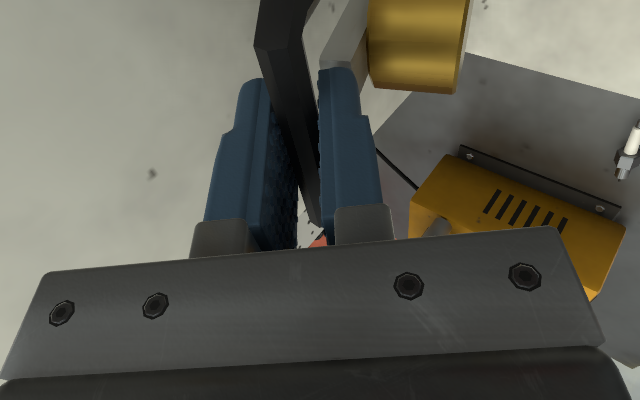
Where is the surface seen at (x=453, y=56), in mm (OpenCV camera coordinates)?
(44, -47, 129)

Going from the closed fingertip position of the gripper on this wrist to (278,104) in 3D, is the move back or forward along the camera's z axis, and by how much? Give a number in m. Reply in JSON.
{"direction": "back", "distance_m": 0.028}

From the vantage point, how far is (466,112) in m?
0.553

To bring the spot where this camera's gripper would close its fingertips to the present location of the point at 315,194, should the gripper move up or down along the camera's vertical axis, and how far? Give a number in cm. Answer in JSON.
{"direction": "down", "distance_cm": 2.4}

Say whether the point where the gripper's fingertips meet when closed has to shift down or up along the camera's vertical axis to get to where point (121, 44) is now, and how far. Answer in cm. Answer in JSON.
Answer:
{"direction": "up", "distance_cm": 2.5}

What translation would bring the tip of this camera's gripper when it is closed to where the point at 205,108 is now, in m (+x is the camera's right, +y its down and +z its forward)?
(-0.044, -0.013, 0.038)

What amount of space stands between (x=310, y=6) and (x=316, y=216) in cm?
7.1

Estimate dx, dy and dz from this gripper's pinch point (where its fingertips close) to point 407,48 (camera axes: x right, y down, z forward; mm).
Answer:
(34, -25, 3)

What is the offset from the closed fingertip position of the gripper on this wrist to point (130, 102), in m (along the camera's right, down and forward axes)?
(-0.063, -0.009, 0.011)

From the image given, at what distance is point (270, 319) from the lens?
0.063 metres

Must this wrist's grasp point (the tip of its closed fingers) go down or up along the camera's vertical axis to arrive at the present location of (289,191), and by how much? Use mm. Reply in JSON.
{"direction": "down", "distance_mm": 24}

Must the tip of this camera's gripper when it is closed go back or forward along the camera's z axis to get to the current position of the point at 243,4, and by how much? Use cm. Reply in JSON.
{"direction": "forward", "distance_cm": 3.0}

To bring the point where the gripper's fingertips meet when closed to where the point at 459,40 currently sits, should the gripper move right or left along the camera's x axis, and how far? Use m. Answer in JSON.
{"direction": "right", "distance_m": 0.049}

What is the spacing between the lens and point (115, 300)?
7.0 centimetres

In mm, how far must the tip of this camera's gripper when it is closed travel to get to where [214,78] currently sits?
58

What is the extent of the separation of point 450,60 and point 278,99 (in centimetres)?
6.6

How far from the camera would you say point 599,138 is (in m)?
0.456

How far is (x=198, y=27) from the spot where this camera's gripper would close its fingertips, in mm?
60

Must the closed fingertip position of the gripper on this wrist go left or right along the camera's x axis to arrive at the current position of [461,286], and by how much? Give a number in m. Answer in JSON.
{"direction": "right", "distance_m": 0.026}

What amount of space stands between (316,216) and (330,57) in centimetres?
5.4
